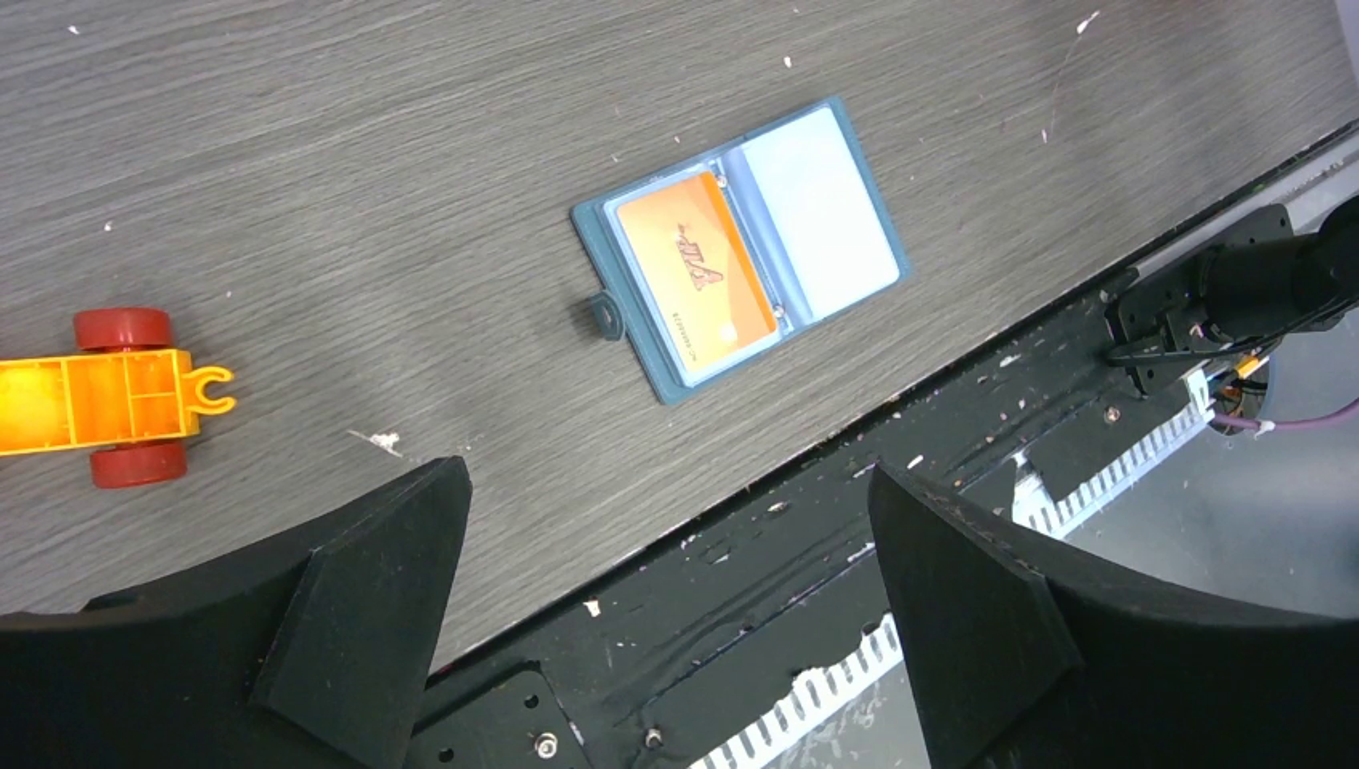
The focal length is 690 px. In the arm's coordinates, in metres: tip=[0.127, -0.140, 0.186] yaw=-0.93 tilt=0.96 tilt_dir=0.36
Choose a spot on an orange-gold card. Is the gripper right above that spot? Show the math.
Orange-gold card: at (677, 220)
Spot straight below the gripper: (528, 438)
Error right in the image ≈ 0.067 m
Error up in the image ≈ 0.103 m
Image right, in the arm's axes = (cos(yaw), sin(yaw)) = (cos(-0.93), sin(-0.93)) = (0.598, -0.802)
Image up, in the arm's axes = (-sin(yaw), cos(yaw)) = (0.802, 0.598)
Move = error right · image right + error up · image up = 0.067 · (0.598, -0.802) + 0.103 · (0.802, 0.598) = (0.123, 0.008) m
Goal = tip + move = (0.127, -0.140) + (0.123, 0.008) = (0.250, -0.132) m
Distance to move = √(0.123² + 0.008²) = 0.123 m
Lined up (within 0.02 m)? 0.123 ≥ 0.02, so no
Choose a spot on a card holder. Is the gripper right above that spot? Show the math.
Card holder: at (737, 244)
Spot straight below the gripper: (528, 438)
Error right in the image ≈ 0.098 m
Error up in the image ≈ 0.095 m
Image right, in the arm's axes = (cos(yaw), sin(yaw)) = (cos(-0.93), sin(-0.93)) = (0.598, -0.802)
Image up, in the arm's axes = (-sin(yaw), cos(yaw)) = (0.802, 0.598)
Move = error right · image right + error up · image up = 0.098 · (0.598, -0.802) + 0.095 · (0.802, 0.598) = (0.135, -0.022) m
Goal = tip + move = (0.127, -0.140) + (0.135, -0.022) = (0.262, -0.162) m
Distance to move = √(0.135² + (-0.022)²) = 0.137 m
Lined up (within 0.02 m)? 0.137 ≥ 0.02, so no
